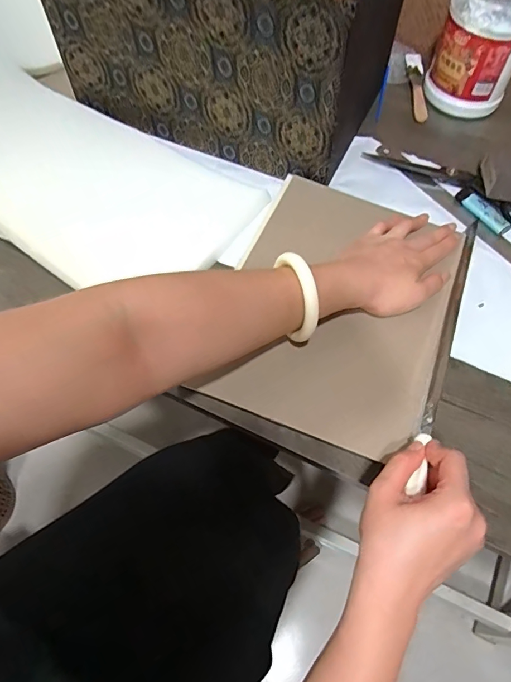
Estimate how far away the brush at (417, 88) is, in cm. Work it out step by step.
Edges: (411, 51), (424, 123)
Real size parallel to the image plane ≈ 11.3 cm
Apparent size = √((424 - 411)² + (123 - 51)²) = 73 px
Focal length ≈ 430 px
Distance = focal length · real size / apparent size = 430 · 11.3 / 73 = 66.6 cm
